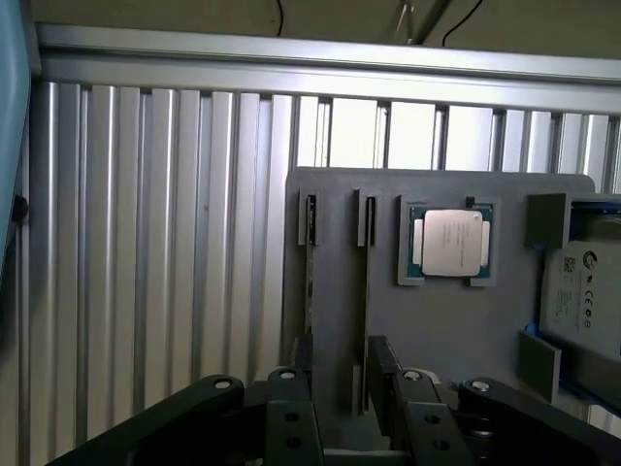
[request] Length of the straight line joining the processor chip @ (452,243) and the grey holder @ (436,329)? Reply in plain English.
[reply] The distance is about 62 mm.
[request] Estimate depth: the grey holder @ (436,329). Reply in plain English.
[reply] It's 260 mm away.
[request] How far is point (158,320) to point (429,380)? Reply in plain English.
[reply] roughly 212 mm
